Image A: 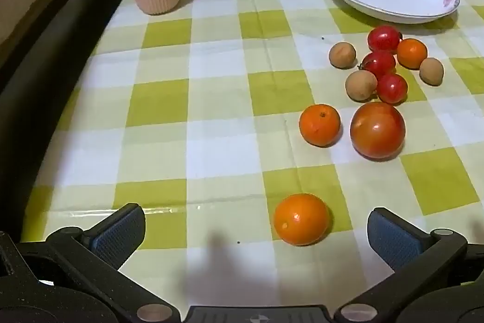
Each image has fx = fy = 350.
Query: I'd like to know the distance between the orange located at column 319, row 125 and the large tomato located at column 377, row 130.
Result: About 45 millimeters.
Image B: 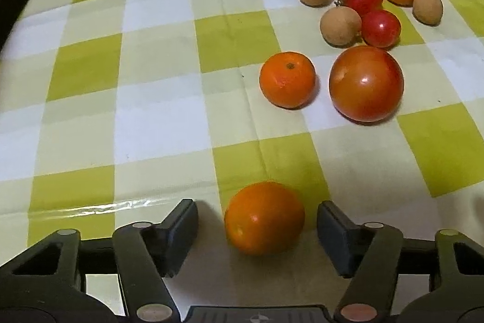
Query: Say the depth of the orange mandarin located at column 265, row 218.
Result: About 141 millimeters.
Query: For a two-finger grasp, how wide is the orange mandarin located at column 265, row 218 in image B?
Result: About 36 millimeters.
